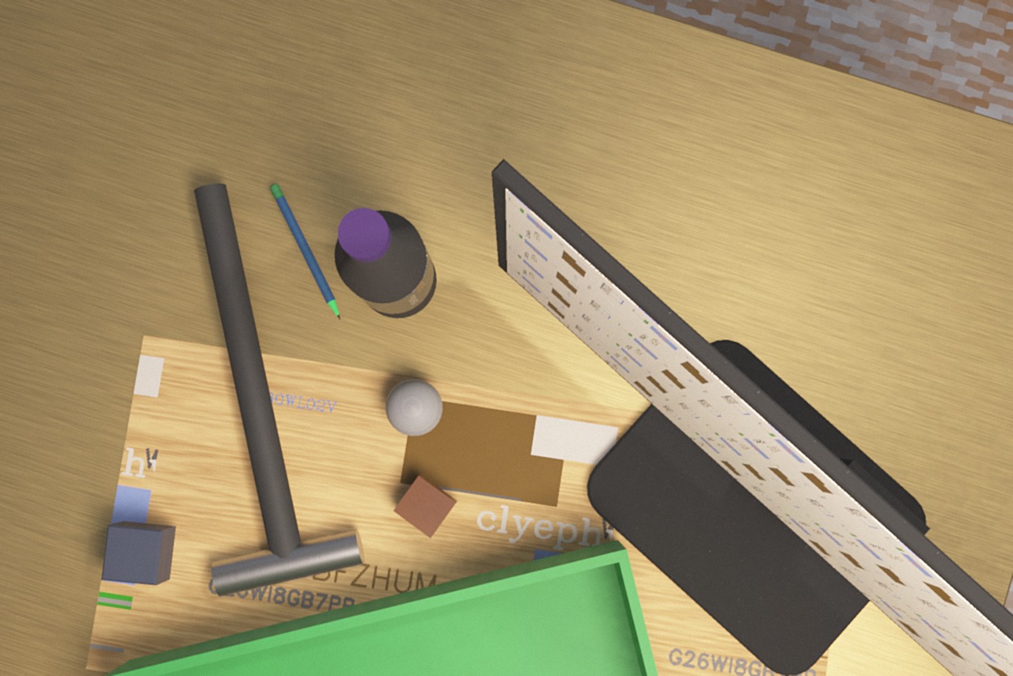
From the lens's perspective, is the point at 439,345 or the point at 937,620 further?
the point at 439,345

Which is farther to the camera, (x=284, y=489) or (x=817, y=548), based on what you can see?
(x=284, y=489)

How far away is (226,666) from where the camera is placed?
94.8 cm

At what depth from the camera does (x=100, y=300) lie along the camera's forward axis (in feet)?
3.190

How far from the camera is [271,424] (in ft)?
3.096

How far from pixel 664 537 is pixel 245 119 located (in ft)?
1.498

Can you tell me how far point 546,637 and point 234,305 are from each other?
34.3cm

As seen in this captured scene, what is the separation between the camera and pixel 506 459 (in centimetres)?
96.2

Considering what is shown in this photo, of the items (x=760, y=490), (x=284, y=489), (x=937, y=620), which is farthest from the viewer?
(x=284, y=489)

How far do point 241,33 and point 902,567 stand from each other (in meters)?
0.652

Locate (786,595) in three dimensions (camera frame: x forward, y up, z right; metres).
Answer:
(0.944, -0.193, 0.210)

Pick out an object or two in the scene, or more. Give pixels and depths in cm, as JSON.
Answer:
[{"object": "hammer", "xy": [259, 427], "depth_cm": 93.9}, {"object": "monitor", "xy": [761, 454], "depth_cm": 65.3}]

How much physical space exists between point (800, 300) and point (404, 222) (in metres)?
0.331

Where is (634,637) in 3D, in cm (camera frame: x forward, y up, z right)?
(92.1, -21.9, 9.4)

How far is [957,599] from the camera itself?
0.561m

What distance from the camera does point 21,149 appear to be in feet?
3.219

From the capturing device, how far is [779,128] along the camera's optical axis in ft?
3.217

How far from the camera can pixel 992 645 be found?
59.8cm
